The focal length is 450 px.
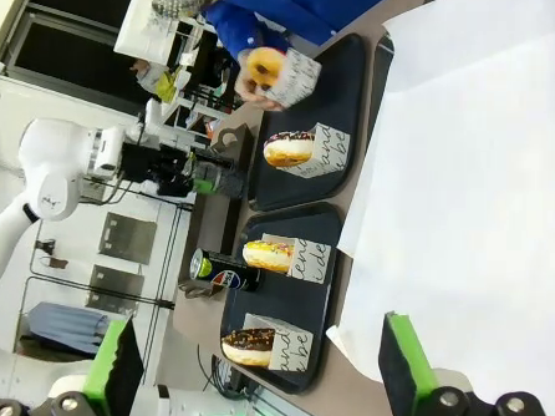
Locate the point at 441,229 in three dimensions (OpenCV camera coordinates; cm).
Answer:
(15.3, 2.1, 40.4)

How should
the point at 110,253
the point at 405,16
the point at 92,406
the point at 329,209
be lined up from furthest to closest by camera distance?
the point at 110,253 > the point at 329,209 > the point at 405,16 > the point at 92,406

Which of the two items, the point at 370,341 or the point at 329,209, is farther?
the point at 329,209

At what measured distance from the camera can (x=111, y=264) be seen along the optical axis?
323.3 cm

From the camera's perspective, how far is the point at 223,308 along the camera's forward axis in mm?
869

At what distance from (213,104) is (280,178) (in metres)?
2.08

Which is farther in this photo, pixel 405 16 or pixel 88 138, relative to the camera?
pixel 88 138

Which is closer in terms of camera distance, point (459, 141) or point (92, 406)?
point (92, 406)

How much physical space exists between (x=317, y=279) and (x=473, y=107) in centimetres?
28.6

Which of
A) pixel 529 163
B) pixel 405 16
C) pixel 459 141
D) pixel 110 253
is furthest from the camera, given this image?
pixel 110 253

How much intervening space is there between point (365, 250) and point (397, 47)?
0.26 meters

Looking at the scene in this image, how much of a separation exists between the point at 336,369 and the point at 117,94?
3.54 meters

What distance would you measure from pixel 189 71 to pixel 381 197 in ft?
7.09

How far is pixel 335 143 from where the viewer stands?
60.4 centimetres

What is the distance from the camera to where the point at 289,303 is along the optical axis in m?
0.65

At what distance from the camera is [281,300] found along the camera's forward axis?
2.206ft

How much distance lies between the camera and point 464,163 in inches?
15.89

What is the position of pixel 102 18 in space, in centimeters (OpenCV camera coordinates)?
(-148.9, -163.8, 343.8)

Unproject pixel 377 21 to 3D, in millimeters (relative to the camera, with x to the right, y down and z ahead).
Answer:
(151, -273, 617)

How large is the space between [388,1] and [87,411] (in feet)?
2.14

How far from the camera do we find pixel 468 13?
1.375 ft

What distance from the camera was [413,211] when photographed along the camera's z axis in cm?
43.3

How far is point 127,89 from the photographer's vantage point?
3.59 meters
